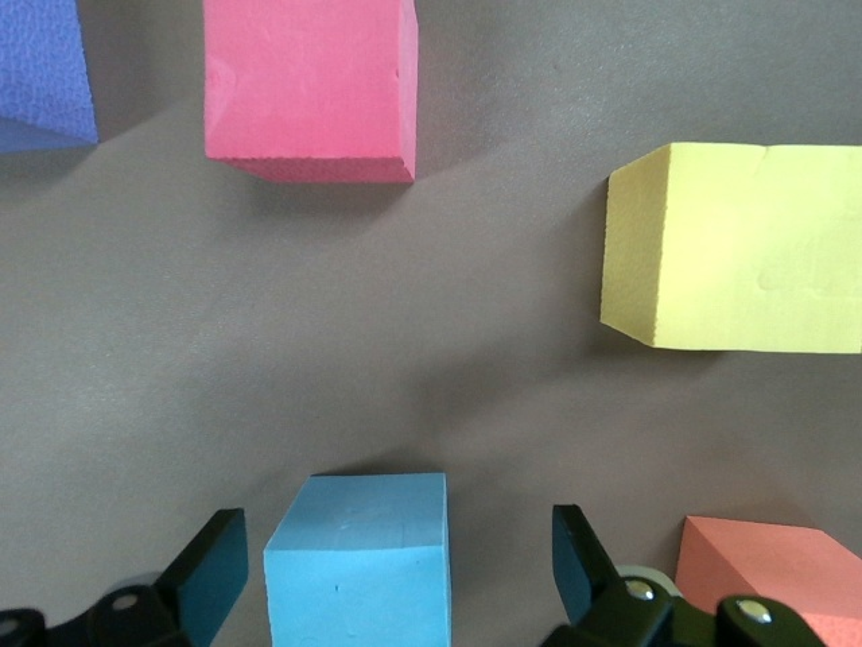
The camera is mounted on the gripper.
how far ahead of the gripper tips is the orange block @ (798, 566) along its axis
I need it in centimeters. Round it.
I'd say 3 cm.

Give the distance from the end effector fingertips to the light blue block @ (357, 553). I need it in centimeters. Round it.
My estimate: 2 cm.

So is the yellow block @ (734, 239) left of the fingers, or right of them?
Should be right.

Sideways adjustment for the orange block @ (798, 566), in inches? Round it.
Should be 6 in to the right.

